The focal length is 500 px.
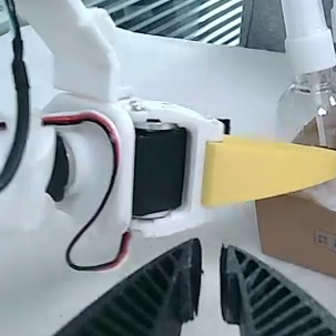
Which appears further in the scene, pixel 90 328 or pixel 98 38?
pixel 98 38

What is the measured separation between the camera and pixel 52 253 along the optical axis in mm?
334

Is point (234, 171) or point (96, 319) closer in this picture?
point (96, 319)

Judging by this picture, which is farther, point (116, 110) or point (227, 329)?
point (227, 329)

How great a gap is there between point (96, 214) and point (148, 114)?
0.039m

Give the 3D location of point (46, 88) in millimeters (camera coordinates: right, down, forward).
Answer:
(-128, -83, 562)

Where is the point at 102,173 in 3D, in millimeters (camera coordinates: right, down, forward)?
(-22, 2, 174)

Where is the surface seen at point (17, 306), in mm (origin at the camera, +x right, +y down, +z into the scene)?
(-85, 80, 297)

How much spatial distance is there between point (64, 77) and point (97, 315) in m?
0.100

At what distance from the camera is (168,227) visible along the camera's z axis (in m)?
0.189

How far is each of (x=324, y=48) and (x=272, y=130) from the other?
0.681ft

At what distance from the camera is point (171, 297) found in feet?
0.374

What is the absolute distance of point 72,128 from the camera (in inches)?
6.83

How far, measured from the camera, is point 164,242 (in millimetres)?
324

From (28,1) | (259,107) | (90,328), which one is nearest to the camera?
(90,328)

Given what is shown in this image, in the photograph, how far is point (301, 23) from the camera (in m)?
0.227

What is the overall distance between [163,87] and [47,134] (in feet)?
1.315

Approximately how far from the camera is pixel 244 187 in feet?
0.659

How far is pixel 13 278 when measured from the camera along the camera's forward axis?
0.318m

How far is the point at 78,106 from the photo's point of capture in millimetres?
177

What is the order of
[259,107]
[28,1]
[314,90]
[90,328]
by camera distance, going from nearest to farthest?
[90,328]
[28,1]
[314,90]
[259,107]

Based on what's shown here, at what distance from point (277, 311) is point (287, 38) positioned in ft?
0.541

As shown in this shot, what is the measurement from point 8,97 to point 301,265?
395 millimetres
